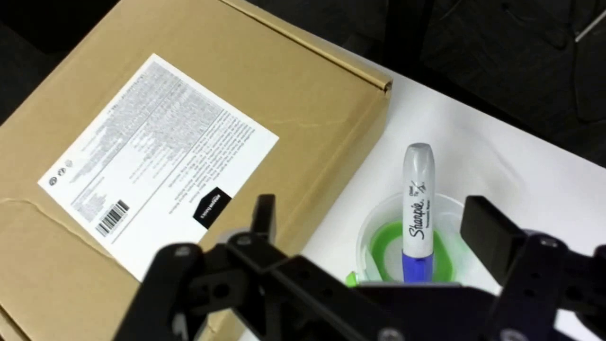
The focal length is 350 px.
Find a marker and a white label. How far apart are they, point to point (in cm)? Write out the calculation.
Marker: at (419, 164), depth ≈ 20.8 cm
White label: at (169, 152), depth ≈ 26.1 cm
Difference across the image ≈ 17.1 cm
Depth difference = 26.1 − 20.8 = 5.3 cm
Total distance = √(difference across the image² + depth difference²) = √(17.1² + 5.3²) = 17.9 cm
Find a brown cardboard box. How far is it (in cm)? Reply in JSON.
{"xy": [306, 90], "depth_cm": 26.2}
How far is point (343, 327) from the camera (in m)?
0.071
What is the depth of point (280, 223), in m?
0.234
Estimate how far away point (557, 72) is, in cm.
100.7
